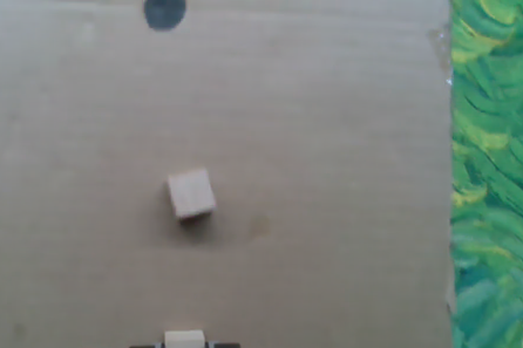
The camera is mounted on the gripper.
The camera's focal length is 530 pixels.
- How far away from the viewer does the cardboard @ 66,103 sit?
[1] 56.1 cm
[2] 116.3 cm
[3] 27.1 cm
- 3
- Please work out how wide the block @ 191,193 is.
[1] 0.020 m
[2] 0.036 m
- 1
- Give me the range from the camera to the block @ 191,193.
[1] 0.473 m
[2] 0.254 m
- 2
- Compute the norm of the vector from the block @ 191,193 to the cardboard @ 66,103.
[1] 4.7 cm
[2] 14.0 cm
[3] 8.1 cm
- 3
